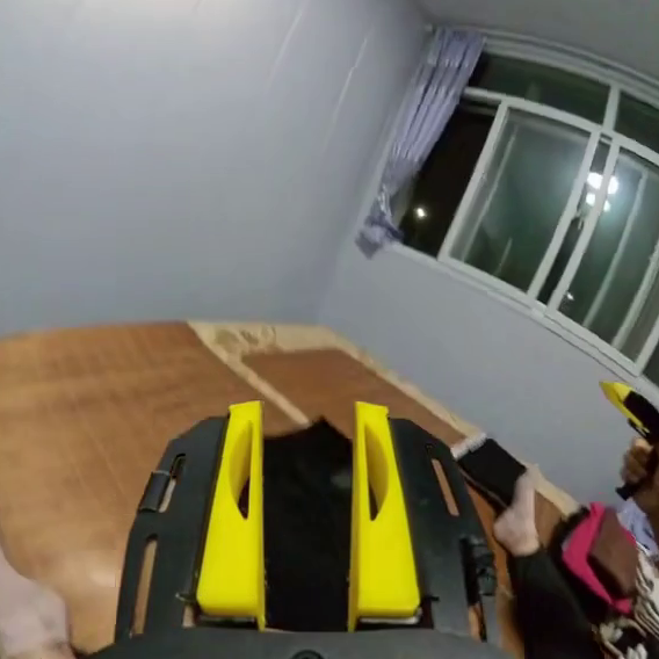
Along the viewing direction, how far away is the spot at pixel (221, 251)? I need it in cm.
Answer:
229 cm.
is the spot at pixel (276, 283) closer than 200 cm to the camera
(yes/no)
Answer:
No.
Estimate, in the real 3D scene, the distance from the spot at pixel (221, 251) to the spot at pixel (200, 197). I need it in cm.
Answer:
43 cm.
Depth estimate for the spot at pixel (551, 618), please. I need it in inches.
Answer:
21 in.
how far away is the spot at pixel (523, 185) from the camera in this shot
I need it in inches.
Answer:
101 in.
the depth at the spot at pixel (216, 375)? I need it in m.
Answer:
1.27 m.
